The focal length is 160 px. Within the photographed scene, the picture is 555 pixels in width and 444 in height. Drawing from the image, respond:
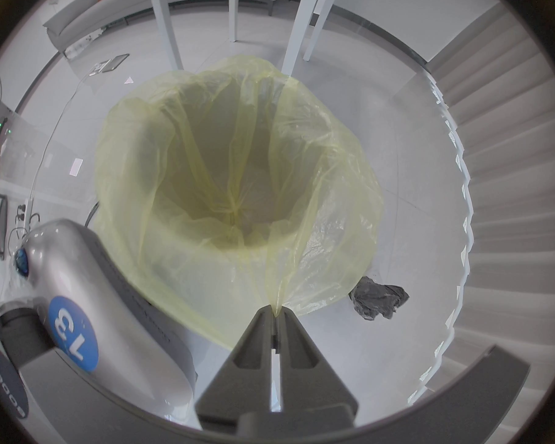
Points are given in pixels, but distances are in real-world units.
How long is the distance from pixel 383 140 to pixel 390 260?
42.5cm

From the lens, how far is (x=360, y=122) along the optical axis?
1.556 feet

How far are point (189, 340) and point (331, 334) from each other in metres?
0.39

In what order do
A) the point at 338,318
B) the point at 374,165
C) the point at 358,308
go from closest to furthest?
the point at 358,308, the point at 338,318, the point at 374,165

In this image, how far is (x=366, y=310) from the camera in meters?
0.29

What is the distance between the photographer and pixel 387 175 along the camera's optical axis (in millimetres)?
465

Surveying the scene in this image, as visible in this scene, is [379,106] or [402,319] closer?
[402,319]

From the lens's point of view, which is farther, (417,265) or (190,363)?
(417,265)

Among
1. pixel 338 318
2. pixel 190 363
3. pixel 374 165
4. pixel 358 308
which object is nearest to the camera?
pixel 190 363

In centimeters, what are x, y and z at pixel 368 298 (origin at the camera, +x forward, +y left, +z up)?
(28.4, -19.0, -15.8)

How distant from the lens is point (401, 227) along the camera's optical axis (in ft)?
1.48

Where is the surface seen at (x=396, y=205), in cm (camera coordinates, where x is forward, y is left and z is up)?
(45.7, -39.9, 5.6)

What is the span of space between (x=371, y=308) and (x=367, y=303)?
0.01 meters

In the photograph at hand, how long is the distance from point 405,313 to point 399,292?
1.154 feet

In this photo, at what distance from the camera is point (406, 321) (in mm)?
427

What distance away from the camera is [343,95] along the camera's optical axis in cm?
48.2

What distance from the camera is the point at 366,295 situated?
29.3 centimetres

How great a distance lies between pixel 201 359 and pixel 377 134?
2.989 feet

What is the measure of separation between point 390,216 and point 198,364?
72.0 cm

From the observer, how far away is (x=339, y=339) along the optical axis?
382mm

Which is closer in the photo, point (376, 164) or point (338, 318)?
point (338, 318)

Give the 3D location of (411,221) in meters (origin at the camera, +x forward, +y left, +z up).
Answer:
(0.465, -0.477, 0.006)

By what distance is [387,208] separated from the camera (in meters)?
0.45
